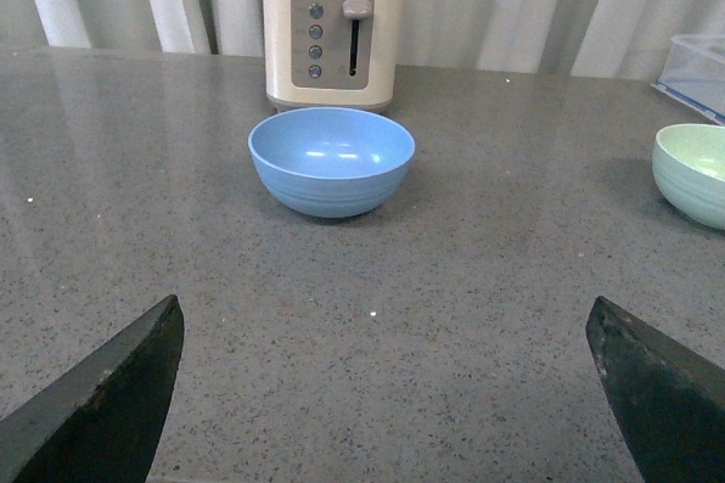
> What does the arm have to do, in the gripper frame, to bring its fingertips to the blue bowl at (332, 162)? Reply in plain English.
It's 0.4 inches to the left, 4.7 inches down and 13.4 inches forward.
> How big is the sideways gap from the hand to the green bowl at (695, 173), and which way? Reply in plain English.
10.9 inches to the right.
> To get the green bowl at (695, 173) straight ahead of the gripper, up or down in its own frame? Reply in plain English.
It's down in the gripper's frame.
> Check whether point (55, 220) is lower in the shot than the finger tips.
No.
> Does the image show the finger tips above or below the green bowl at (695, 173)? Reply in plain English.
The finger tips appear below the green bowl at (695, 173) in the image.
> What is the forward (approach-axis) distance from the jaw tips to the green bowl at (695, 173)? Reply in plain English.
10.5 inches forward.
